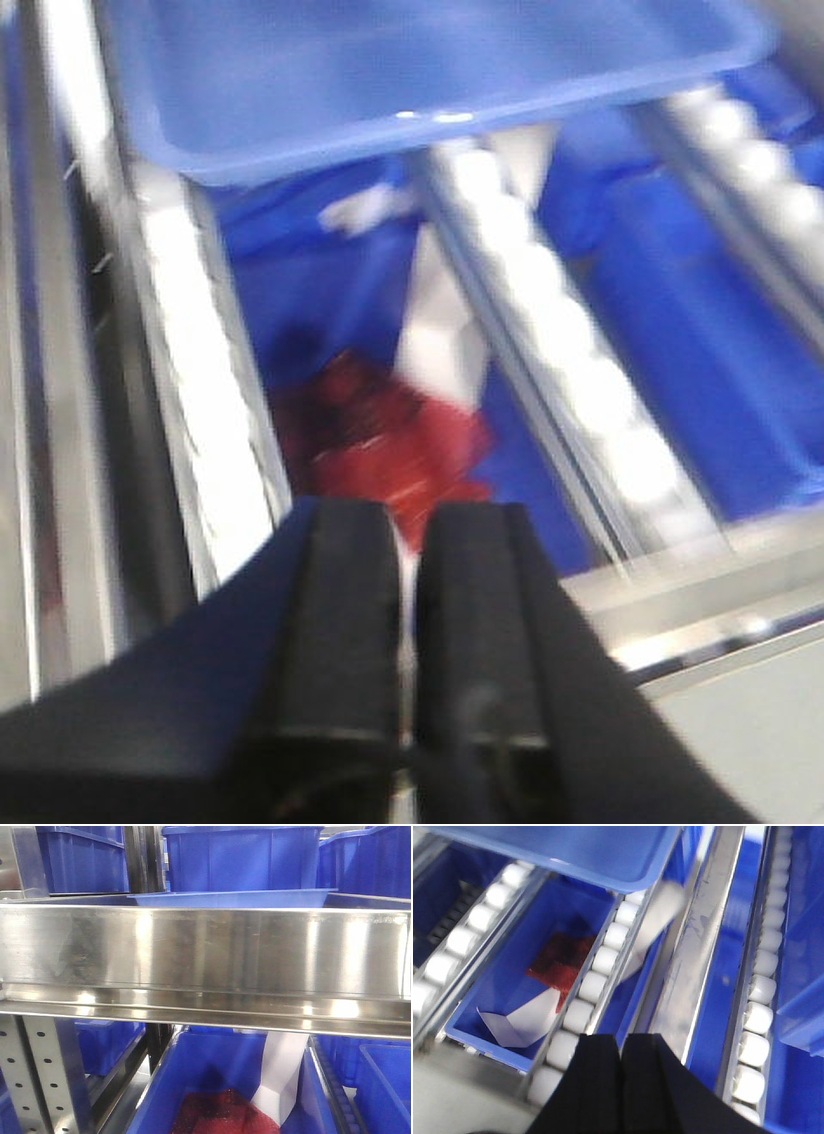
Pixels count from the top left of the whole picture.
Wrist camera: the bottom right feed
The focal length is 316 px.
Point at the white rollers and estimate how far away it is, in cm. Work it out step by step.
Position in the image: (606, 958)
Endpoints: (595, 956), (614, 964)
Apparent span = √((614 - 595)² + (964 - 956)²) = 21 px
Actual span ≈ 2.2 cm
Distance from the camera = focal length · actual span / apparent span = 316 · 2.2 / 21 = 33.1 cm
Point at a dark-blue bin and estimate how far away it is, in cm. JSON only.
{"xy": [510, 986], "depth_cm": 83.3}
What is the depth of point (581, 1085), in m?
0.085
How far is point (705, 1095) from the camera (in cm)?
7.8
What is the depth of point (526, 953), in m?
0.863
